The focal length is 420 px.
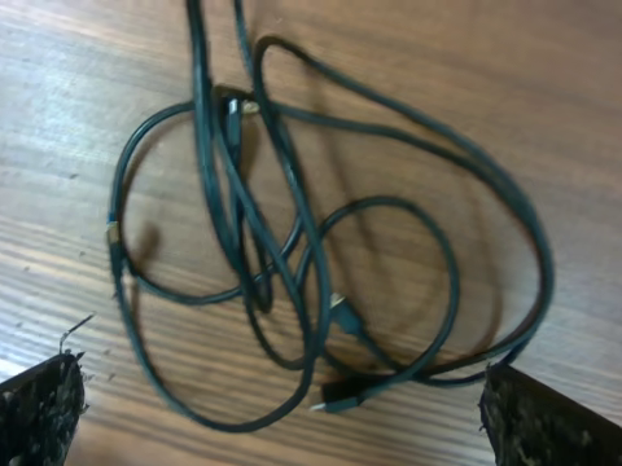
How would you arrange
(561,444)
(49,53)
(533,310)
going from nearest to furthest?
1. (561,444)
2. (49,53)
3. (533,310)

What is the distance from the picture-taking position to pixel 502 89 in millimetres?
287

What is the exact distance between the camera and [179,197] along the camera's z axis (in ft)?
0.876

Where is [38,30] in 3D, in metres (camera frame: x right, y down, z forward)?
(-0.172, -0.128, 0.253)

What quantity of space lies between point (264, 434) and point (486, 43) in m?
0.301

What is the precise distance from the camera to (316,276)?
0.279m

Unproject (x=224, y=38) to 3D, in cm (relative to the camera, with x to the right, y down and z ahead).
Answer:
(-5.6, -12.5, 26.6)

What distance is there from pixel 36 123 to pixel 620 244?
0.398m

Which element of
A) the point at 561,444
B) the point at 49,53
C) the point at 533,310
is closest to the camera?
the point at 561,444

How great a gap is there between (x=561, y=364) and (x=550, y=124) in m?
0.166

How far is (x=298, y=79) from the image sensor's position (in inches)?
10.71

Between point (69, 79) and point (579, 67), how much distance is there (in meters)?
0.337

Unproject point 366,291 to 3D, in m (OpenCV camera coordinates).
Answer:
(0.036, 0.039, 0.283)

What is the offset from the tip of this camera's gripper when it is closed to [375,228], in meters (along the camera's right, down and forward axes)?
(0.048, -0.037, 0.187)

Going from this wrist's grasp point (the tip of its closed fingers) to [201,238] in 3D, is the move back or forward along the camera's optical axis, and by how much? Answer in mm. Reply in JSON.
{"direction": "forward", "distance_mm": 175}

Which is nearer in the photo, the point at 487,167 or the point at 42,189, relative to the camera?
the point at 42,189

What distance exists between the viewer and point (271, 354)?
0.278 metres

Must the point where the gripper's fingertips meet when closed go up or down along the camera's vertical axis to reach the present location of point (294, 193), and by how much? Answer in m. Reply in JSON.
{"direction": "up", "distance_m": 0.060}

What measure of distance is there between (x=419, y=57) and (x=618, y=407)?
0.282 metres

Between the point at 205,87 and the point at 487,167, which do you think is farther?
the point at 487,167

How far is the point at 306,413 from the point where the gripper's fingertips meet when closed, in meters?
0.208

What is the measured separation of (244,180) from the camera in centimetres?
27.1

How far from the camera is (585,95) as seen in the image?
0.294 metres

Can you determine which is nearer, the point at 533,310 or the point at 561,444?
the point at 561,444

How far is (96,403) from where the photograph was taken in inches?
10.52

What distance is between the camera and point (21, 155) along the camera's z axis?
25.5cm

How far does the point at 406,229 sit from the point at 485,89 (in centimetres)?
10.7
